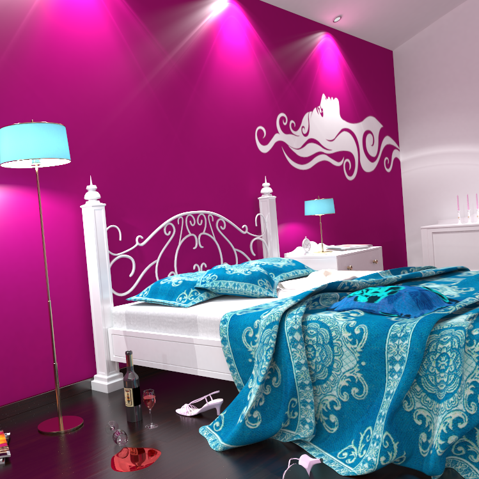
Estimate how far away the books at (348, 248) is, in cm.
453.1
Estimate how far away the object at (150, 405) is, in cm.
241.1
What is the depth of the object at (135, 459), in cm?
208.8
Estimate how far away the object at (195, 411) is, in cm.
251.5
